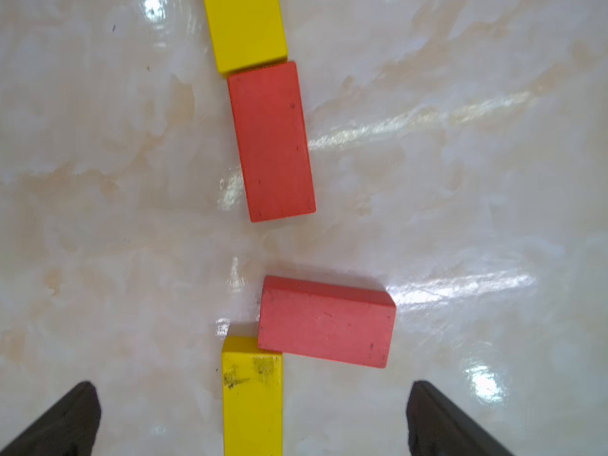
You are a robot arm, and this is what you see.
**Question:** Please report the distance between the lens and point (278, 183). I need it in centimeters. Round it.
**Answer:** 14 cm

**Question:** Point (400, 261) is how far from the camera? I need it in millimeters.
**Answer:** 169 mm

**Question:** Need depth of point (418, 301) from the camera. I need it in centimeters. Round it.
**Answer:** 17 cm

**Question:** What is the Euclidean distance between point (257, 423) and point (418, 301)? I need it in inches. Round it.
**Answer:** 4 in

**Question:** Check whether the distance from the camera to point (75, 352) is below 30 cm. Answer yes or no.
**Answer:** Yes

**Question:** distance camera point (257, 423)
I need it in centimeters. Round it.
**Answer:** 17 cm

